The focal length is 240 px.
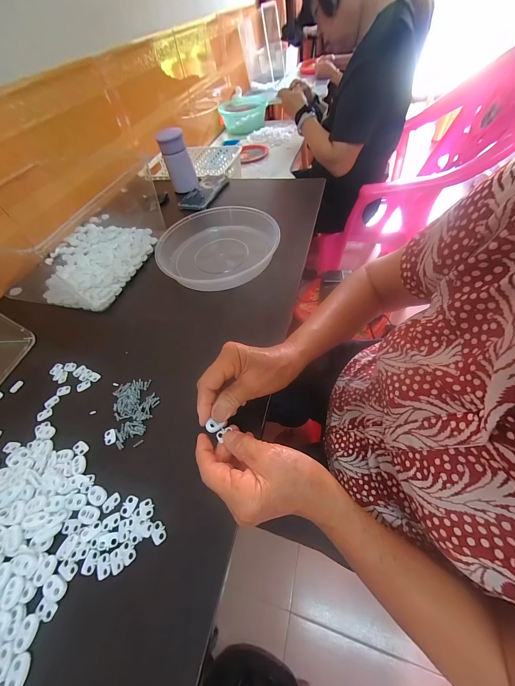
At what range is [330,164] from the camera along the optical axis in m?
0.837

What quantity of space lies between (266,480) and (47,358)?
411mm

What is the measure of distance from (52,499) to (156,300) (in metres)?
0.301

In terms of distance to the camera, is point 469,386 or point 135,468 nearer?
point 469,386

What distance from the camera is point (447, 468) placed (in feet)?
0.632

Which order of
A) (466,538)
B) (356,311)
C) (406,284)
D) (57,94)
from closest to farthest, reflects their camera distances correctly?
(466,538) → (406,284) → (356,311) → (57,94)

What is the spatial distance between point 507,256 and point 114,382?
43.9 cm

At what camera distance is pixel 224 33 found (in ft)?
4.362

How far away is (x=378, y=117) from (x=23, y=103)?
1065 millimetres

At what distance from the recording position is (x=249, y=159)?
1025 millimetres

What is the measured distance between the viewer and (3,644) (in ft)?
0.684

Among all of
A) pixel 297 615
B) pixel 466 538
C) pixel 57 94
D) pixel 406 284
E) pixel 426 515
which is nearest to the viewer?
pixel 466 538

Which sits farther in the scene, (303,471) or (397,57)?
(397,57)

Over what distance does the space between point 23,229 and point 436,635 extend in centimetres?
87.4

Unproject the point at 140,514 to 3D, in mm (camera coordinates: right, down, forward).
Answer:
(-122, 178, 252)

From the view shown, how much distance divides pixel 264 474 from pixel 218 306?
29.6 cm

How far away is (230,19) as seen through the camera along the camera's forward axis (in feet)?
4.301

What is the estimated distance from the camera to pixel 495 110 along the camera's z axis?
800 mm

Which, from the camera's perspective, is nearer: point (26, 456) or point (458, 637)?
point (458, 637)

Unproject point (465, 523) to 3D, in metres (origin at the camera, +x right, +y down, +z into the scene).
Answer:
(0.155, 0.135, 0.181)

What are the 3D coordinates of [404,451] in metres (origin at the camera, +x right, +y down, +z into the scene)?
(0.141, 0.104, 0.232)

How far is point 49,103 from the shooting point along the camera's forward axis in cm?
54.0

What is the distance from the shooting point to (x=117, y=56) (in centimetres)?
73.0
